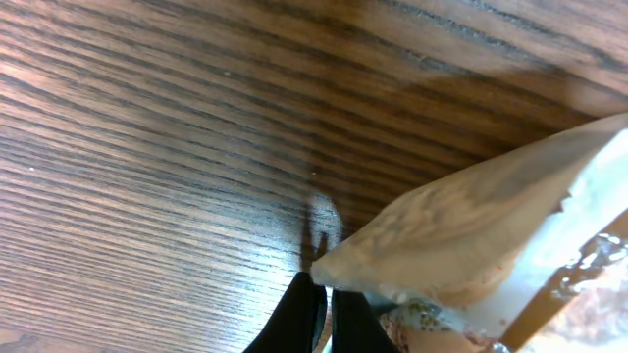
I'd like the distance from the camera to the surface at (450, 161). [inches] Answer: Approx. 3.0 inches.
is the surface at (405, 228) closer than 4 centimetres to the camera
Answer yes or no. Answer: No.
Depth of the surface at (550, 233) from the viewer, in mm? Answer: Approx. 66 millimetres.
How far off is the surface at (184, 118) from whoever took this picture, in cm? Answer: Approx. 7.6 centimetres.
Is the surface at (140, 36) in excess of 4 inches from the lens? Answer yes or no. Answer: No.
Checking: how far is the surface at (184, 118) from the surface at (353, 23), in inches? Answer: Approx. 1.7 inches.
